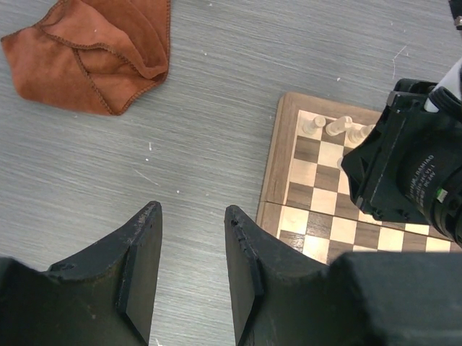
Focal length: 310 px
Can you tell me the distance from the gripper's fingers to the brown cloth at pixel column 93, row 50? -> approximately 0.286 m
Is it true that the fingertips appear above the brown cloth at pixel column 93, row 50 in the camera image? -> no
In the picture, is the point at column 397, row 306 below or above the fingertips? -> below
